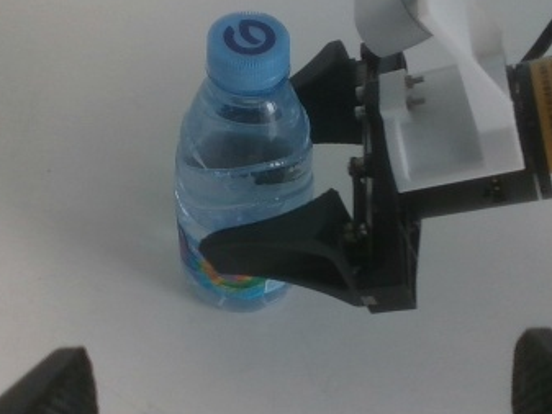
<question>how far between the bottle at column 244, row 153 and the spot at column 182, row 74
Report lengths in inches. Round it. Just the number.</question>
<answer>8</answer>
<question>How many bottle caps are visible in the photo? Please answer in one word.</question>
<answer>One</answer>
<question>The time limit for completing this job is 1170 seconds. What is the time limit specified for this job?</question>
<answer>The time limit specified for this job is 1170 seconds.</answer>
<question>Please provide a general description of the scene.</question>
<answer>A clear plastic bottle with a blue cap and a colourful label stands on a plain, pale surface. A black gripper with white parts reaches in from the right, with its jaws positioned around the bottle. Dark tips are also visible at the lower left and lower right edges of the photo.</answer>
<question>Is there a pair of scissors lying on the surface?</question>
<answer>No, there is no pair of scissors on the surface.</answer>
